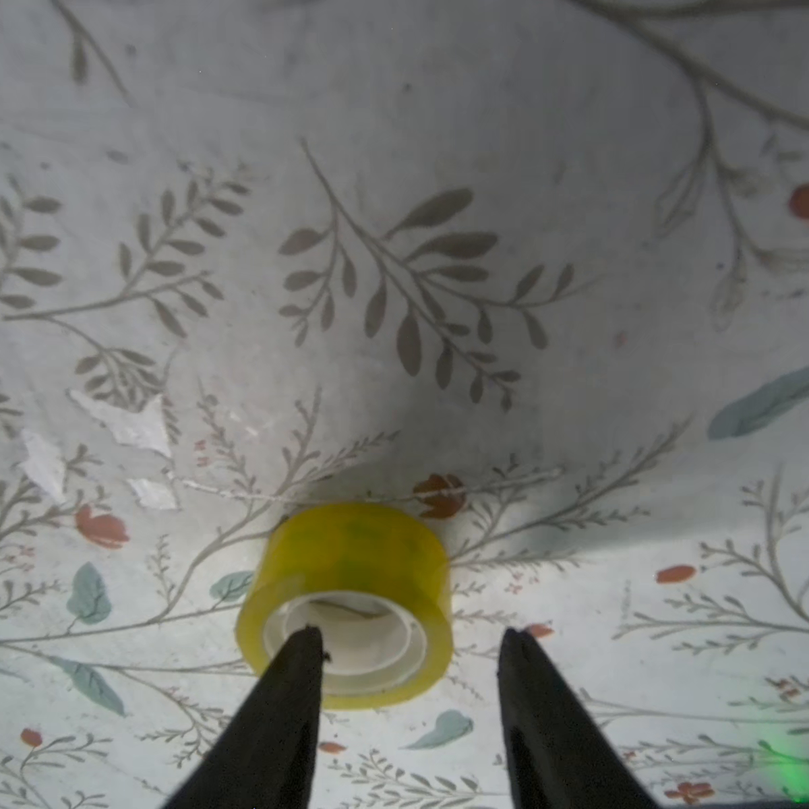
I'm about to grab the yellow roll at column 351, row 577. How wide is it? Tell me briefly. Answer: Around 45 mm, I'd say.
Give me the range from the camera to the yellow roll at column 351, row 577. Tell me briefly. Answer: Depth: 93 mm.
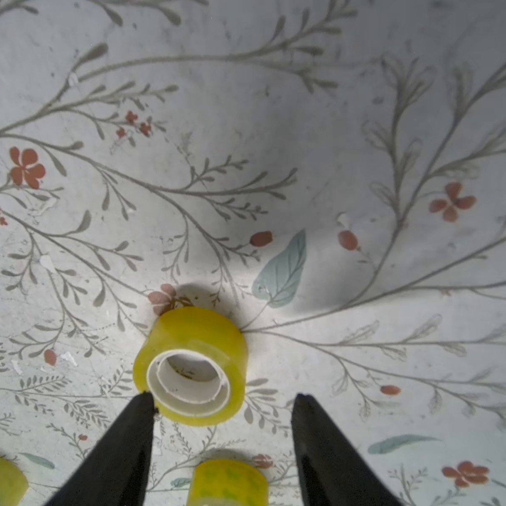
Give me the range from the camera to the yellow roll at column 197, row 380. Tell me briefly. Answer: Depth: 144 mm.
